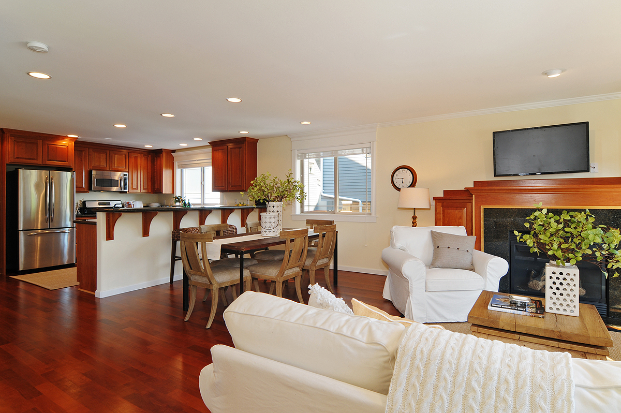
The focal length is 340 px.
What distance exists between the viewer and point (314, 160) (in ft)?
19.2

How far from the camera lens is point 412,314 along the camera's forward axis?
3084 mm

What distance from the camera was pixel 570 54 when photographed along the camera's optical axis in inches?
107

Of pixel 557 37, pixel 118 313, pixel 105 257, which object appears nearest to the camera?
pixel 557 37

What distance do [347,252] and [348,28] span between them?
376 centimetres

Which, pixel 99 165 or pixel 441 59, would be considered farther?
pixel 99 165

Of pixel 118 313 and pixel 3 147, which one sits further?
pixel 3 147

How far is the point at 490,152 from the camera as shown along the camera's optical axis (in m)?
4.37

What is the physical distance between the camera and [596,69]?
3021 millimetres

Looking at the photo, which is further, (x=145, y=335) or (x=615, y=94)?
(x=615, y=94)

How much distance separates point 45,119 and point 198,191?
122 inches

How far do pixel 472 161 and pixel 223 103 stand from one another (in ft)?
10.6

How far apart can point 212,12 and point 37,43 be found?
1.41 m

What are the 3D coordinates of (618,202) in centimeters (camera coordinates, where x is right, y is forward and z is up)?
(308, 345, 4)

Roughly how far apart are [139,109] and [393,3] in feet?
11.3

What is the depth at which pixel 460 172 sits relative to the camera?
457 cm

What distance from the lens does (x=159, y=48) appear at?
2576 mm

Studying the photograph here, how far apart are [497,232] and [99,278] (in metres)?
4.67

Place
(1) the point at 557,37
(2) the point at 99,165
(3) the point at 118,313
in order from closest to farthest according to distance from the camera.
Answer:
(1) the point at 557,37, (3) the point at 118,313, (2) the point at 99,165

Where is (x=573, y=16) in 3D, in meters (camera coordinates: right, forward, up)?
(1.64, 2.15, 1.19)

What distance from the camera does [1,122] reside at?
4902mm

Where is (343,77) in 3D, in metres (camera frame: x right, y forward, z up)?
(0.31, 3.19, 1.19)

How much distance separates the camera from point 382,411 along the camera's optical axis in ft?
2.62
